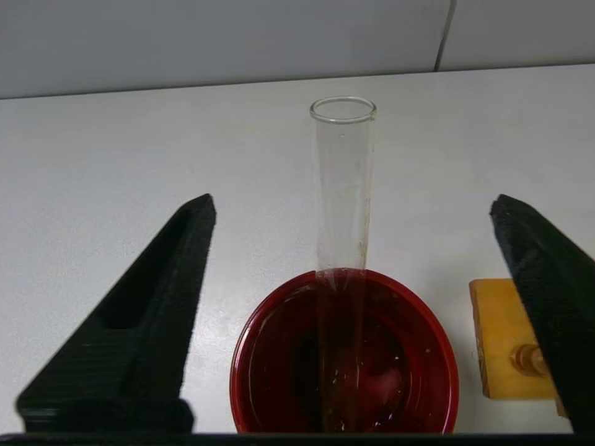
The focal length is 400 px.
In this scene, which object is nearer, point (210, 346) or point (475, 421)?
point (475, 421)

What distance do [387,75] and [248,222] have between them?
152mm

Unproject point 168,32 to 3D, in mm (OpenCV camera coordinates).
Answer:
(-86, -128, 271)

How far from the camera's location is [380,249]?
25.2 centimetres

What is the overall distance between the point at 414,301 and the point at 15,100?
1.182ft

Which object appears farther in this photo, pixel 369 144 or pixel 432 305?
pixel 369 144

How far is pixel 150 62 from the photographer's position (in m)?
0.300

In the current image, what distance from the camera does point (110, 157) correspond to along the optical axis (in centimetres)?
30.8

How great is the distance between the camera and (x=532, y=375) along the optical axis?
0.663 ft

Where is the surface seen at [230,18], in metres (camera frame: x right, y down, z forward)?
(-0.043, -0.132, 0.258)

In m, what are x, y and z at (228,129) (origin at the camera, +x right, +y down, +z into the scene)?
(-0.051, -0.070, 0.301)

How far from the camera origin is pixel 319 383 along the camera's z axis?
0.709 feet

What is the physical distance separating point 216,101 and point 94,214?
121 mm

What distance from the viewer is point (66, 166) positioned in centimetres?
31.1

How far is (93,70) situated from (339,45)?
188 mm

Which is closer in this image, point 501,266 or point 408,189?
point 501,266

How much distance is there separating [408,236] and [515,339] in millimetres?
84

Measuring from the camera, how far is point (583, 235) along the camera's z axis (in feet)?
0.776

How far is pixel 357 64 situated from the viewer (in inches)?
11.45

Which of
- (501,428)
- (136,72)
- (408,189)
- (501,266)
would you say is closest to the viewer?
(501,428)

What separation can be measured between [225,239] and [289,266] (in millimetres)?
48

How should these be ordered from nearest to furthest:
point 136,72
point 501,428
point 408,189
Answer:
point 501,428 → point 408,189 → point 136,72

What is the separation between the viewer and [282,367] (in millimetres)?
198
